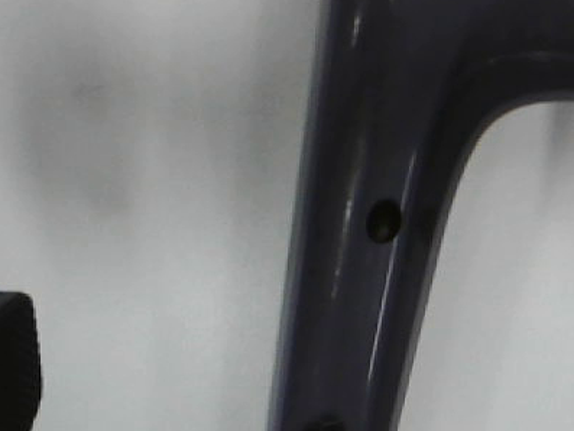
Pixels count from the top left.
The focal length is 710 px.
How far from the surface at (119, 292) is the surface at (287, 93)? 6.4 centimetres
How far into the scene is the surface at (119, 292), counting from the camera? 17.4 centimetres
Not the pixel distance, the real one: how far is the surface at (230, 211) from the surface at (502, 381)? 8.5 centimetres
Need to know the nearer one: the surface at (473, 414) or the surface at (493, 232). the surface at (493, 232)
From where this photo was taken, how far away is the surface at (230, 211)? 16.3 centimetres
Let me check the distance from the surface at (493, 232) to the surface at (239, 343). 6.8 centimetres
